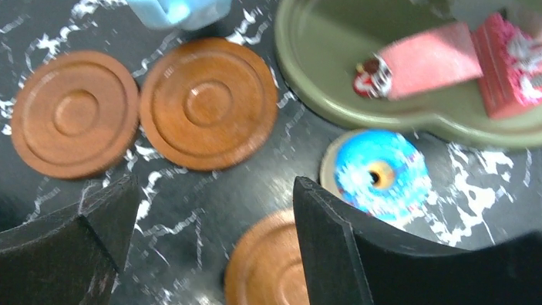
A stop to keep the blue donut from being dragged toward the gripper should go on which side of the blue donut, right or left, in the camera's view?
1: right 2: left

2

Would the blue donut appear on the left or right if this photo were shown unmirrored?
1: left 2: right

2

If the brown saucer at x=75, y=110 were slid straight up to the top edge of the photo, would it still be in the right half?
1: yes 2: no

2

